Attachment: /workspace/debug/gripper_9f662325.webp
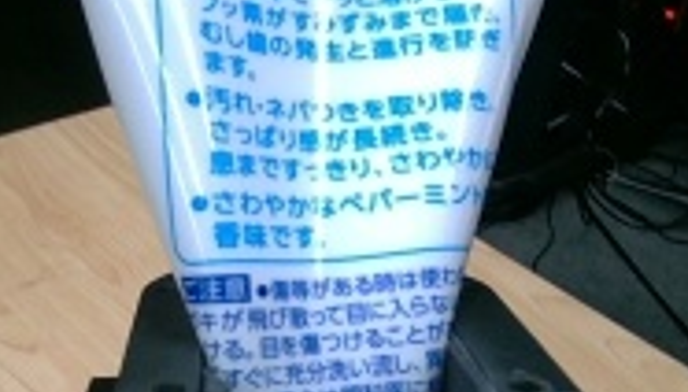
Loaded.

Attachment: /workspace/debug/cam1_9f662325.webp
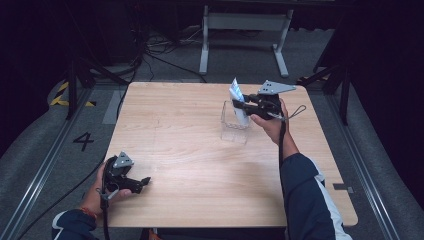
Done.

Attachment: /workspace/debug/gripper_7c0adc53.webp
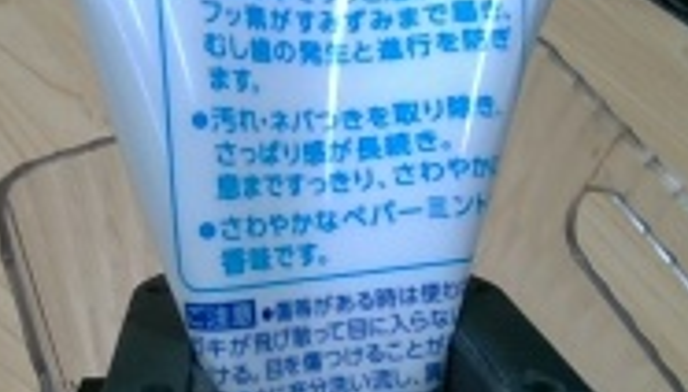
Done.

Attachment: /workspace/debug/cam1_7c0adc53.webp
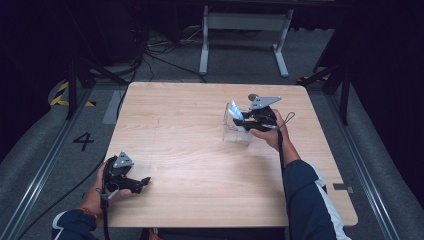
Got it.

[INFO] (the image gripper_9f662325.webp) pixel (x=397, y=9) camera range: 3.2 inches
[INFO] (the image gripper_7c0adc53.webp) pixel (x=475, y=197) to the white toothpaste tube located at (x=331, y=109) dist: 0.7 inches
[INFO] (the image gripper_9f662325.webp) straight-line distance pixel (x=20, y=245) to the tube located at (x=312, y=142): 15.3 inches
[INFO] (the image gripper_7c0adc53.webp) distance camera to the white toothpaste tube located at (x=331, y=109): 3.1 inches
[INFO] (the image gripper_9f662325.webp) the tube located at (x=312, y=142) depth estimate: 3.2 inches
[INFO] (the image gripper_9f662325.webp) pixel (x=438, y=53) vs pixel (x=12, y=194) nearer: Pixel (x=438, y=53)
